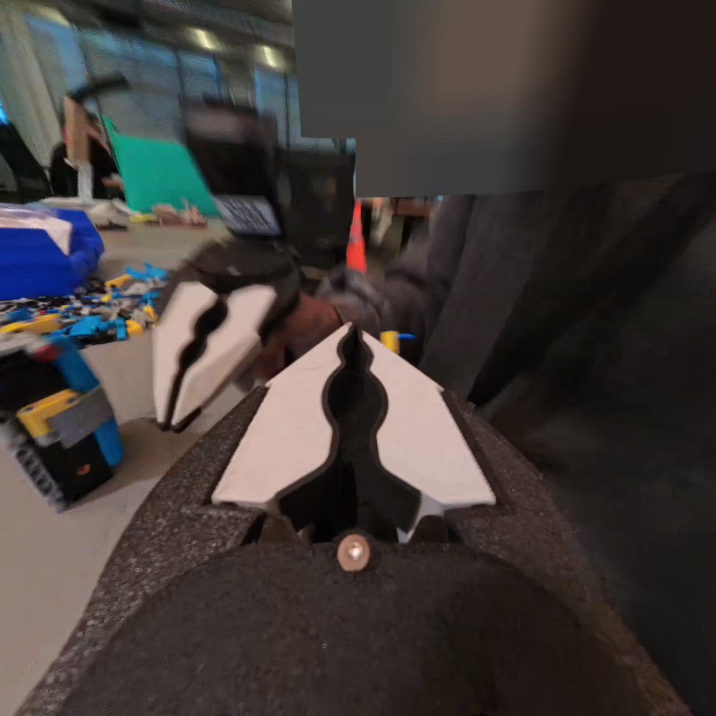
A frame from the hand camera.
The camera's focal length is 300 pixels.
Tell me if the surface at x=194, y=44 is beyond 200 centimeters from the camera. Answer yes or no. yes
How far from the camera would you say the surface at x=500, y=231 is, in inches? Around 8.8 inches.
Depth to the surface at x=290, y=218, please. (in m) Close to 1.446 meters.
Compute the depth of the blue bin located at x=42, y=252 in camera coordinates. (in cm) The blue bin located at x=42, y=252 sits about 42.6 centimeters away.
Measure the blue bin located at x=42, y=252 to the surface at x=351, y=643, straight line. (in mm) My estimate is 619 millimeters.
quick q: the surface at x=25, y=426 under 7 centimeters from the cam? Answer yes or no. no
